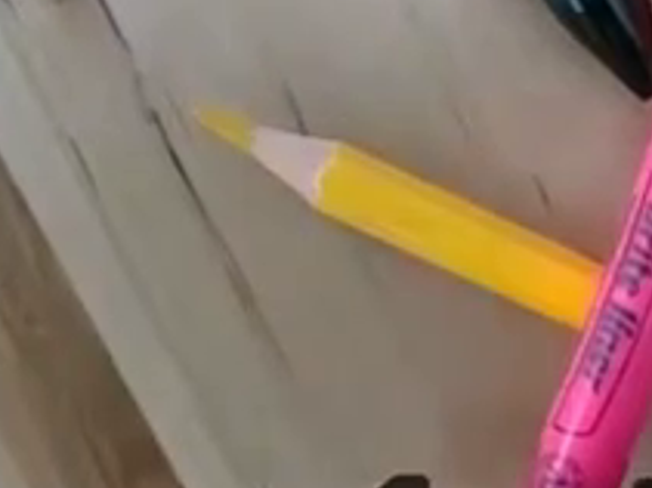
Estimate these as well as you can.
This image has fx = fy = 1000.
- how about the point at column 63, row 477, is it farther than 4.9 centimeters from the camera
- yep
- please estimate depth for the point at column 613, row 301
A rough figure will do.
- approximately 9 centimeters
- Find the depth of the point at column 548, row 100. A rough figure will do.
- approximately 11 centimeters
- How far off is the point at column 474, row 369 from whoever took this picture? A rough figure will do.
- approximately 11 centimeters
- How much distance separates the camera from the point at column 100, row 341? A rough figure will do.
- approximately 12 centimeters
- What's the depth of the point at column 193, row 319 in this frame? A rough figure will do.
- approximately 12 centimeters
